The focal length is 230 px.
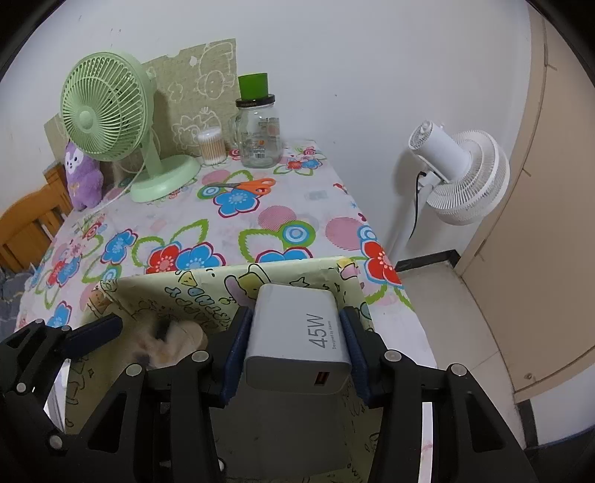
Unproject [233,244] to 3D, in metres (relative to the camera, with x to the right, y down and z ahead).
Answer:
(-0.079, -0.013, 0.286)

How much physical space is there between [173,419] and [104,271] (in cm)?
34.0

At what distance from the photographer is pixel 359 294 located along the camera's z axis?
12.3cm

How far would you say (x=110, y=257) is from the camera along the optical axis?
0.922ft

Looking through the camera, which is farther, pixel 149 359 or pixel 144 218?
pixel 144 218

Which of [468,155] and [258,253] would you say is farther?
[468,155]

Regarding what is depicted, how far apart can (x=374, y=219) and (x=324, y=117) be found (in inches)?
16.25

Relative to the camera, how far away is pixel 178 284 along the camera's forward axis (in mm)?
136

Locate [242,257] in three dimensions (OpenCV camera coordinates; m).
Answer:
(-0.064, 0.004, 0.270)

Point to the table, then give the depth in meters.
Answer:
(178, 219), 0.330 meters

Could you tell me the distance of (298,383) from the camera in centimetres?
9.0

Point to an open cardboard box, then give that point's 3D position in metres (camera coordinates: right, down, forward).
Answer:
(298, 274), at (0.001, 0.012, 0.142)

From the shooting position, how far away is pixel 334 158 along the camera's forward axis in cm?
58.0

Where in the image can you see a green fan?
(107, 107)

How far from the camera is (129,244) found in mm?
298

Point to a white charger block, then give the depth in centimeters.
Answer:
(298, 334), 9.6 centimeters

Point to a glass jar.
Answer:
(258, 139)

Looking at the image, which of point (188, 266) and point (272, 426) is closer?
point (272, 426)

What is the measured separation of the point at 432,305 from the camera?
99.0 cm

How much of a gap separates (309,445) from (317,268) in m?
0.138

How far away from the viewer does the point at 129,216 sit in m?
0.350

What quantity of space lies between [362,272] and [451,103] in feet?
2.158
